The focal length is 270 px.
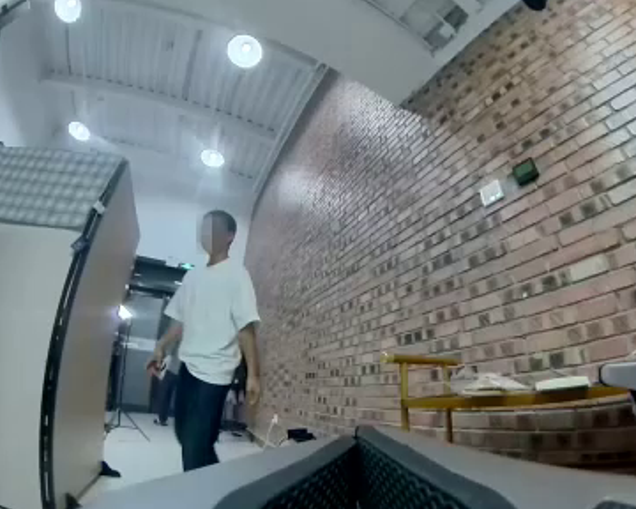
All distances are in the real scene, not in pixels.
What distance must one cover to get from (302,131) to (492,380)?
450.1cm

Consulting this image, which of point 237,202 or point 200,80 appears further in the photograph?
point 237,202

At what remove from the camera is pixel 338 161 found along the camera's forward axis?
99.13 inches

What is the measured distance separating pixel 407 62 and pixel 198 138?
5660mm

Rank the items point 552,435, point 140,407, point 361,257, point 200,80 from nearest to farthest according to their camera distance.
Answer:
point 552,435 → point 361,257 → point 140,407 → point 200,80

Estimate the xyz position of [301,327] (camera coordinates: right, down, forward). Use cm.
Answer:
(-15.6, 64.1, 228.9)

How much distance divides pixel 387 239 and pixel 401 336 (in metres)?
0.576

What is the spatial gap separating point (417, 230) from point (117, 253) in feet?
5.863

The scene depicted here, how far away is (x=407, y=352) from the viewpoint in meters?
1.113

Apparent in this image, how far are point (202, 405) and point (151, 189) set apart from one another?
639.8 centimetres

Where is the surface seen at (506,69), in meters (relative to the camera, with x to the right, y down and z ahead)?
(0.847, -0.928, 0.990)

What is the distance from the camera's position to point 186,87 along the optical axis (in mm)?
4821

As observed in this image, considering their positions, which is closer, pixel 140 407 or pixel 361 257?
pixel 361 257

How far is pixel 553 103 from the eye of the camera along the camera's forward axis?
747mm

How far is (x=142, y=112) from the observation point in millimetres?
5078

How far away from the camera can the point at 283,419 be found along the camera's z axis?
2.173 m

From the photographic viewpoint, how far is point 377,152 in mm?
1884

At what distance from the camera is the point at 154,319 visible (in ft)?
16.657

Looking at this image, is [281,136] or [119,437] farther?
[281,136]

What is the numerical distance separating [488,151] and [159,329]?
5.989 metres

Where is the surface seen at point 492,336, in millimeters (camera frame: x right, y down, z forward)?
(600, 271, 771)

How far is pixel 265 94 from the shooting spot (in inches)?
200.44

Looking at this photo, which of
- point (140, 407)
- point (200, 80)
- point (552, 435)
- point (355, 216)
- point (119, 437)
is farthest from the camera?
point (200, 80)
